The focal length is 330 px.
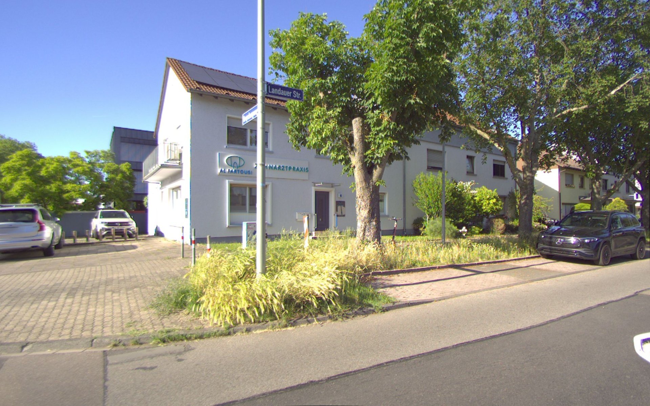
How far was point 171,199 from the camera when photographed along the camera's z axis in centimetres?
1745

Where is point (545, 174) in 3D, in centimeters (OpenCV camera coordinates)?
(2252, -311, 3436)

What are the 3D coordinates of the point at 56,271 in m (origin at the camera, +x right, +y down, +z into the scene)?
(-6.56, 1.54, 8.08)

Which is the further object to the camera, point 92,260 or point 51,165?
point 51,165

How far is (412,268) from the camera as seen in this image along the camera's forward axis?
8619mm

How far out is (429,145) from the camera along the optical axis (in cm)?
2249

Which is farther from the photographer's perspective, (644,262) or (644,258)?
(644,258)

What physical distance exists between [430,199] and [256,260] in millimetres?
16159

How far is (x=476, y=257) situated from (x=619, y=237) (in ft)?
16.2

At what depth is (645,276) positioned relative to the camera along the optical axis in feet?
25.8

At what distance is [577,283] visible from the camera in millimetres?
7156

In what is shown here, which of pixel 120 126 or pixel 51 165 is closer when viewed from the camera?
pixel 51 165

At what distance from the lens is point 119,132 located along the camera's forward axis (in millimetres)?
31693

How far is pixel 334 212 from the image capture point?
58.8 ft

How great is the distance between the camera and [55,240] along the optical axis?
45.8ft

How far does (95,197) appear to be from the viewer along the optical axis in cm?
2469

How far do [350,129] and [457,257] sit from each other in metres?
4.87

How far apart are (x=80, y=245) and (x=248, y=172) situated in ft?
24.8

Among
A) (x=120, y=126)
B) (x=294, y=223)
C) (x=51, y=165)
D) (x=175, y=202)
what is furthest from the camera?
(x=120, y=126)

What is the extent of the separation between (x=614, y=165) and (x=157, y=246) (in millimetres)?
25910

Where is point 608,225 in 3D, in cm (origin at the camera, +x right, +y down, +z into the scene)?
(911, 62, 1079)

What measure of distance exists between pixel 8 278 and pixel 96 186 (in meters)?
19.8

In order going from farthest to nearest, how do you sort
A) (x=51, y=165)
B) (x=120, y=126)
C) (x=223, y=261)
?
(x=120, y=126), (x=51, y=165), (x=223, y=261)
